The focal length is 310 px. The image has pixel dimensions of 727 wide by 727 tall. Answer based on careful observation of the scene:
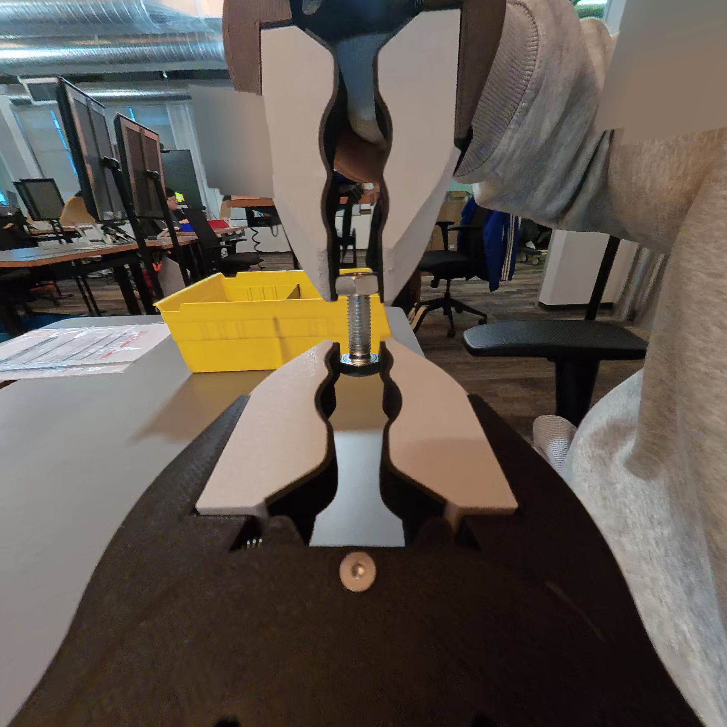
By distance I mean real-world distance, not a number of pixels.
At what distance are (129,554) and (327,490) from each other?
1.52 inches

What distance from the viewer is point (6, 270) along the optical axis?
5.836ft

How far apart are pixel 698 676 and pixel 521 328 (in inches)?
14.46

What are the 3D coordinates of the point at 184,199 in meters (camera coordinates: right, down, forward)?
(-2.918, -2.665, 4.964)

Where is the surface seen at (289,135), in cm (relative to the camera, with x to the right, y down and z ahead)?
(-2.6, -8.1, 10.8)

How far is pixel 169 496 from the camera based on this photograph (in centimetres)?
6.5

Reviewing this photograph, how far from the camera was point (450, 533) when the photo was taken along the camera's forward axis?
0.06m

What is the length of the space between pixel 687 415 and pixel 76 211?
9.891 feet

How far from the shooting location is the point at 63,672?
0.04m

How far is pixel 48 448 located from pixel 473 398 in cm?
40.9

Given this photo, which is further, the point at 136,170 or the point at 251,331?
the point at 136,170

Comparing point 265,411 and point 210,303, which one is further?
point 210,303

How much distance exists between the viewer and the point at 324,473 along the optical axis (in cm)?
7.1

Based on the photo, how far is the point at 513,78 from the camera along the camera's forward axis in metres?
0.19

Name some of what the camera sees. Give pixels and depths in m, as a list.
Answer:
- silver threaded bolt (358, 326): 0.124 m
- black chair armrest (550, 338): 0.410 m
- grey table (78, 453): 0.295 m
- laminated sheet (67, 348): 0.528 m
- yellow plastic bin (244, 326): 0.392 m
- hex nut (358, 363): 0.127 m

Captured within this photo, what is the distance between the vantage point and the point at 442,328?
8.391 feet

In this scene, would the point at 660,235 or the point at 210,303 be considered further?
the point at 210,303

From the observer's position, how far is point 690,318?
16.8 cm
